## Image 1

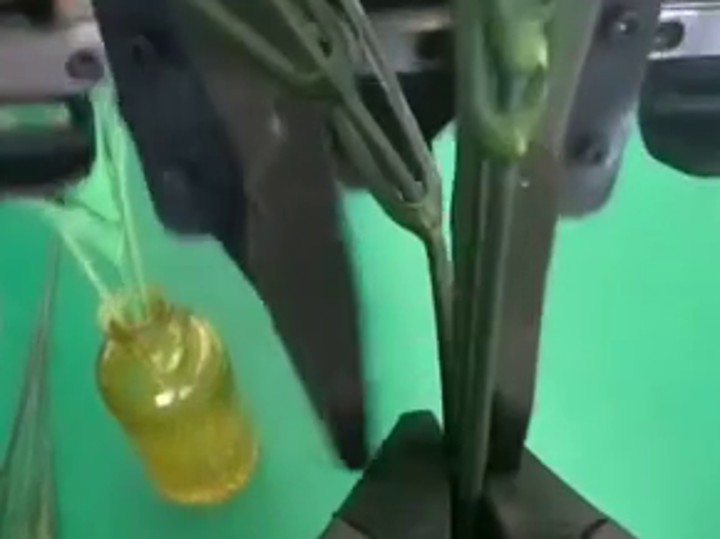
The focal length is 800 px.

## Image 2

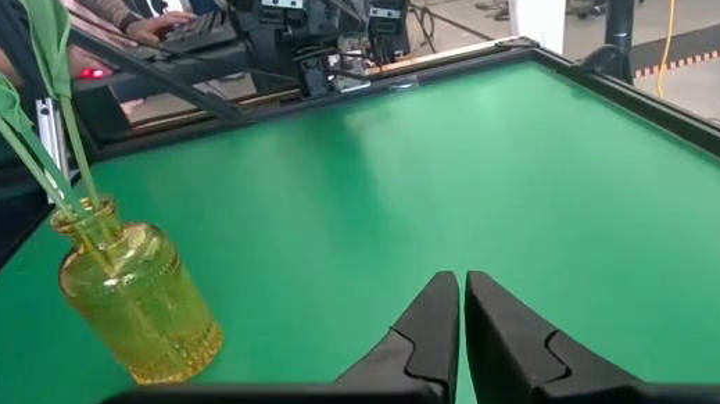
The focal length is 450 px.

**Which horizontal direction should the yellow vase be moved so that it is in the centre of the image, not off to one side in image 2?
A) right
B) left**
A

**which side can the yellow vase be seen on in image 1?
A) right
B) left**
B

